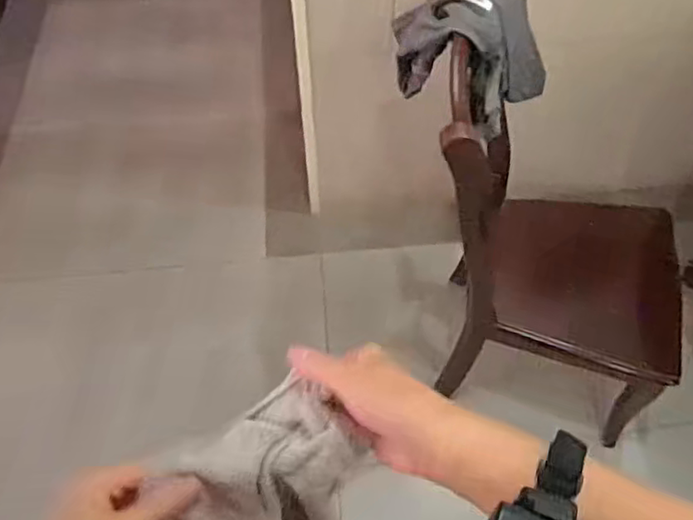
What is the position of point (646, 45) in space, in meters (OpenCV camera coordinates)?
(0.883, -0.629, 1.803)

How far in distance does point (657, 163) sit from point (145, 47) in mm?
1861

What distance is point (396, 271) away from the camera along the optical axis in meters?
1.880

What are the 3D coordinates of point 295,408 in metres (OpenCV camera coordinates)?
(-0.034, 0.102, 0.477)

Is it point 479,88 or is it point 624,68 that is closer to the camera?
point 479,88

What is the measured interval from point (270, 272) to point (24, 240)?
2.240ft

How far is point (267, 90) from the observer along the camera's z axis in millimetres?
2464

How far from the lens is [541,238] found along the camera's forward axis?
152.1 cm

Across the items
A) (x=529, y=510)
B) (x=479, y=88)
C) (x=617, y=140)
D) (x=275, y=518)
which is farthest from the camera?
(x=617, y=140)

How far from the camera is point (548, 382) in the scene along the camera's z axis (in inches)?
72.25

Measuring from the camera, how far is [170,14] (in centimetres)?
252.4

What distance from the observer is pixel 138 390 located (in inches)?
74.75

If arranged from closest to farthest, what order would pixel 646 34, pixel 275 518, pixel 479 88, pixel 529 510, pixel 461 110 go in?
pixel 529 510, pixel 275 518, pixel 461 110, pixel 479 88, pixel 646 34

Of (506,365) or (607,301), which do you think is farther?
(506,365)

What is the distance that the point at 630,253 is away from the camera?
4.564 feet

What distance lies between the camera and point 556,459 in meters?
0.414

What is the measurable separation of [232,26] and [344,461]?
2.288m

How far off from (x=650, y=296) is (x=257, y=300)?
1075mm

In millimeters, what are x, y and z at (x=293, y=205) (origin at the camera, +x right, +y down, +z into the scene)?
(-148, -166, 1944)

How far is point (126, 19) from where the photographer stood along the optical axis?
8.244 feet

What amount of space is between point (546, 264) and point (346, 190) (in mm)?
598

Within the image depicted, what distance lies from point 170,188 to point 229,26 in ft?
2.703

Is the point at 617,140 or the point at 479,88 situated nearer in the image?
the point at 479,88
